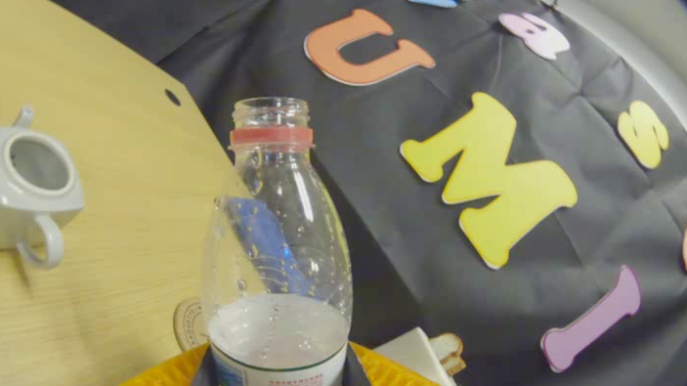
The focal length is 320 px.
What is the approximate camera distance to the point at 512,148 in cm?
65.3

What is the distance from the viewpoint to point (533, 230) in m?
0.58

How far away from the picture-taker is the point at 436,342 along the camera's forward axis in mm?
484

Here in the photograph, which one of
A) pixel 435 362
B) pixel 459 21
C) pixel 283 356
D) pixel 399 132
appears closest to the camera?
pixel 283 356

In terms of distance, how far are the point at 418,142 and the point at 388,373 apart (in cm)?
63.4

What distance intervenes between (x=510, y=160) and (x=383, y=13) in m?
0.68

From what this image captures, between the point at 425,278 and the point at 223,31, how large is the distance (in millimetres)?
1047

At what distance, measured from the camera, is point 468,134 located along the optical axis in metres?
0.68

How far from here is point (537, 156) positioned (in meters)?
0.64

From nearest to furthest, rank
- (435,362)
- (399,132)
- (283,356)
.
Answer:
(283,356)
(435,362)
(399,132)

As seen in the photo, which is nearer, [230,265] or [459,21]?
[230,265]

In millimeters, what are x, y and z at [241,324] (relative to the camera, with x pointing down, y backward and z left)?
(51, -94, 33)

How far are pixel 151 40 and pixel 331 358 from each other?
1140 mm

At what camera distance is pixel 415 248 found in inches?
23.79

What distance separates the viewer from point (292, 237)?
100 mm

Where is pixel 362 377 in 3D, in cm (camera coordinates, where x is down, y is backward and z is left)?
(7.9, -10.1, -1.1)

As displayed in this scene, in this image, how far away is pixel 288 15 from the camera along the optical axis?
87.7 cm

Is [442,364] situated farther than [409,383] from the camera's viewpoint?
Yes

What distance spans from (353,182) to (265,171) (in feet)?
1.84

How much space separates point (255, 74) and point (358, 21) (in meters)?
0.39

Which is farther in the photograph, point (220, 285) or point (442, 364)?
point (442, 364)

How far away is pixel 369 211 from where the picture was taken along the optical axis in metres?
0.64

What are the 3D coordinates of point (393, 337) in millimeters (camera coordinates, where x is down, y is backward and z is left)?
(326, -569, -113)
